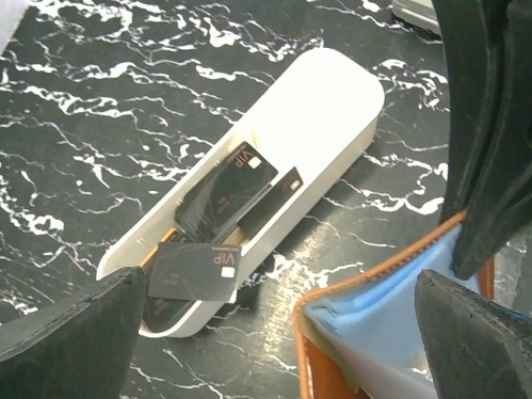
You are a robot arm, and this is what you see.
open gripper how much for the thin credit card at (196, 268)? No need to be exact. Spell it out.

five centimetres

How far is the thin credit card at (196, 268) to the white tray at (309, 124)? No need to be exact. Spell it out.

twenty centimetres

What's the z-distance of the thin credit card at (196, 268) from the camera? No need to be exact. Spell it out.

forty-three centimetres

